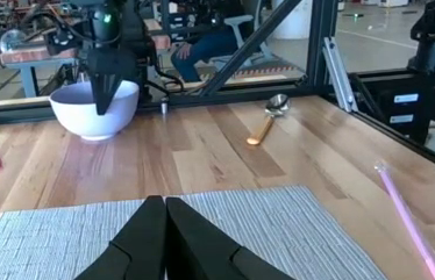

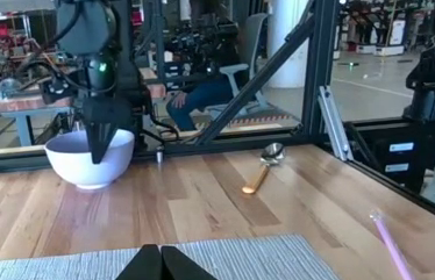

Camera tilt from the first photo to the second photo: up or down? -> up
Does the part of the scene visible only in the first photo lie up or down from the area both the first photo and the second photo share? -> down
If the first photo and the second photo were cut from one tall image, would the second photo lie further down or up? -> up
